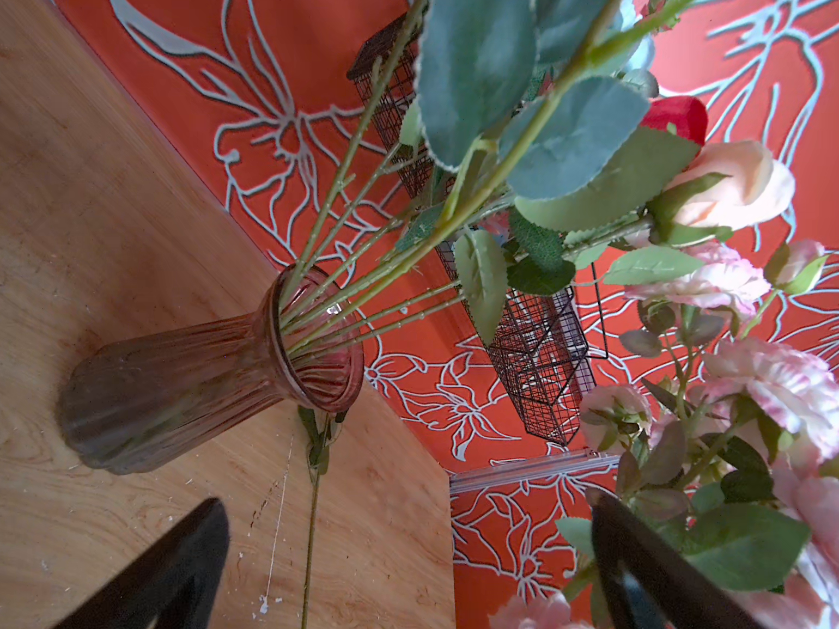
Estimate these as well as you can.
The arm's lateral step to align the jaws with the vase at <164, 390> is 16.3 cm left.
Ignoring sideways offset, the vase at <164, 390> is ahead of the fingertips along the gripper's axis by 14.0 cm.
